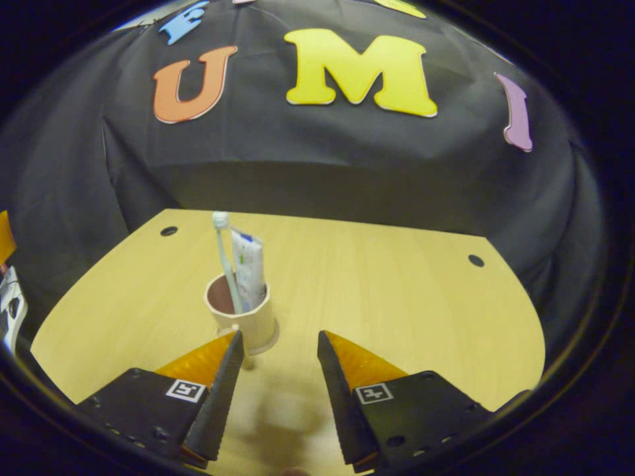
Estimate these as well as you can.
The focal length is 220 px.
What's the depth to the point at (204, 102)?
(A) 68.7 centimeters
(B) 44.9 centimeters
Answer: (B) 44.9 centimeters
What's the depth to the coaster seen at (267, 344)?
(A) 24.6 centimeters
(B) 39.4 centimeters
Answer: (A) 24.6 centimeters
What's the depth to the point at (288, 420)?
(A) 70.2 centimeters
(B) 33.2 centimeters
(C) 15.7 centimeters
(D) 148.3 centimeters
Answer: (C) 15.7 centimeters
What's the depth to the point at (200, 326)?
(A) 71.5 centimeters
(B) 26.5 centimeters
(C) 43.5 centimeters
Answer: (B) 26.5 centimeters
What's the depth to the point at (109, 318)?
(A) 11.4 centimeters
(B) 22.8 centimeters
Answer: (B) 22.8 centimeters
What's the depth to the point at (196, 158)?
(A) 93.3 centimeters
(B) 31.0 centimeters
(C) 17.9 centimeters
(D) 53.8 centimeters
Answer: (D) 53.8 centimeters
